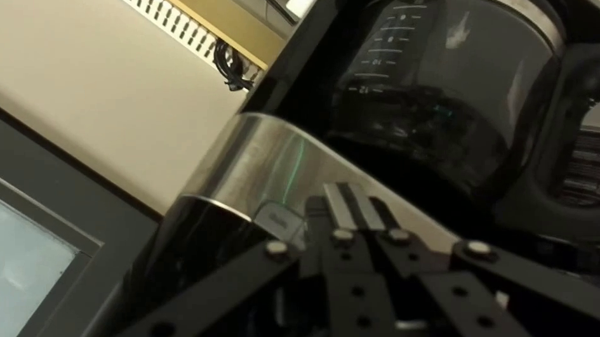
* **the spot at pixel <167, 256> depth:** 182 millimeters.
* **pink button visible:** No.
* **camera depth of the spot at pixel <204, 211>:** 176 millimeters.
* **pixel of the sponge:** No sponge visible.
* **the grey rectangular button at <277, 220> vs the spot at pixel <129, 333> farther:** The grey rectangular button at <277, 220>.
